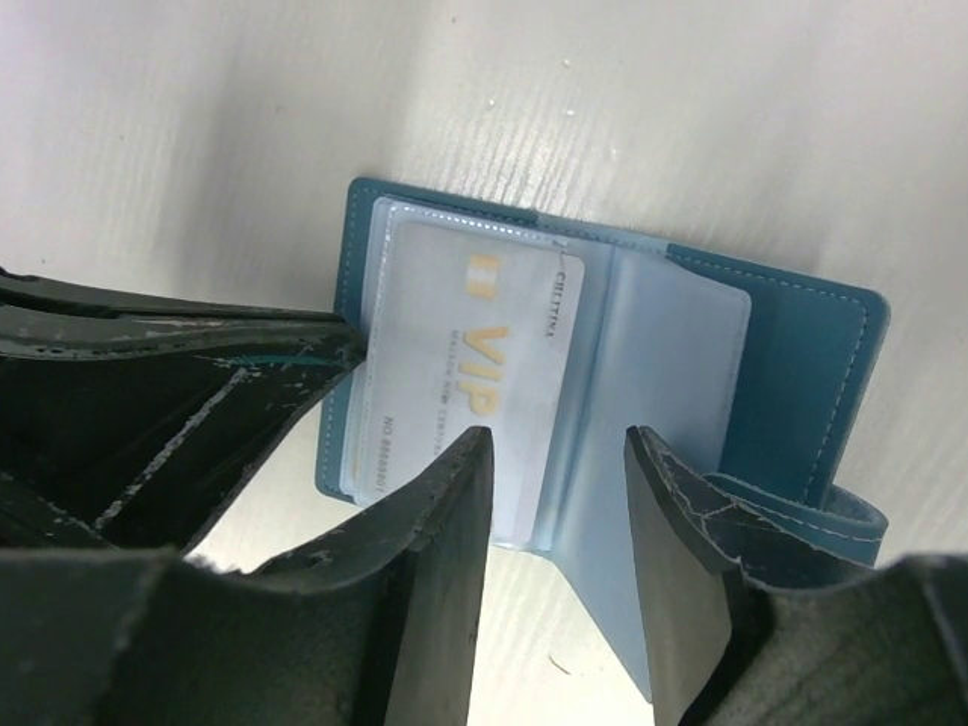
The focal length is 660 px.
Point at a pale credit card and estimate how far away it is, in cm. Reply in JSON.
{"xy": [480, 294], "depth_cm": 17.9}
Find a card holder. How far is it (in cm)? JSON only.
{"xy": [743, 381], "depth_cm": 17.6}
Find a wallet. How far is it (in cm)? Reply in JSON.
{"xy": [564, 331], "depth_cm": 17.6}
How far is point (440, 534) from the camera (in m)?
0.086
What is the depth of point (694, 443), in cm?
16.4
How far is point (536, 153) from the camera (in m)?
0.181
